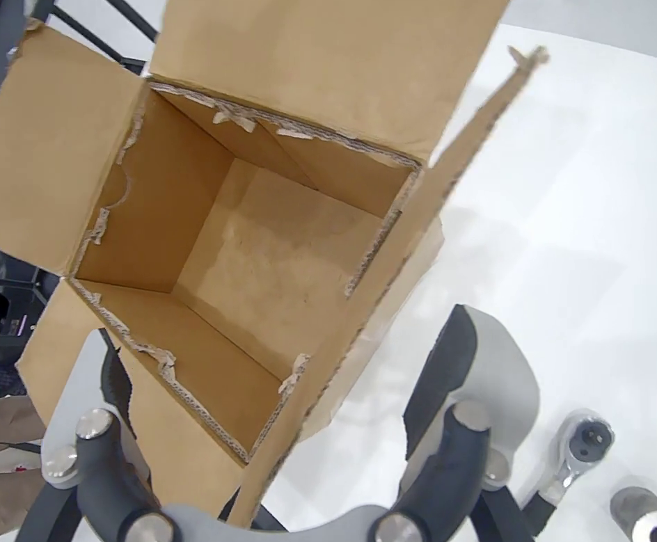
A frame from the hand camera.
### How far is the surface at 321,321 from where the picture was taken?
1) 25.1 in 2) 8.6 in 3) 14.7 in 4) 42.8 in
3

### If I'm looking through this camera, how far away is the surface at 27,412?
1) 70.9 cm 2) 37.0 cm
1

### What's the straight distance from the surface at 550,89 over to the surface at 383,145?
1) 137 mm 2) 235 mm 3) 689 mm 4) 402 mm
2

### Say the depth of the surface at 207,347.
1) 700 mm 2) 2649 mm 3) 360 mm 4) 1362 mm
3

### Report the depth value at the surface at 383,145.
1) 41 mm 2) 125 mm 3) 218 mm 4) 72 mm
3

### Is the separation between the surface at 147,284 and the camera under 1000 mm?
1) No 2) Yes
2

